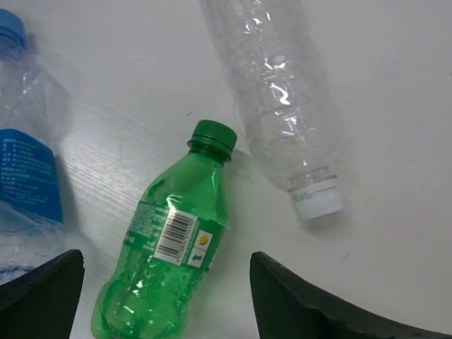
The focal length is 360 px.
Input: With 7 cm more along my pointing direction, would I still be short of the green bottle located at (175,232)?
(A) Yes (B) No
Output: (B) No
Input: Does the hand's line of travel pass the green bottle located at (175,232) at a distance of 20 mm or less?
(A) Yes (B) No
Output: (B) No
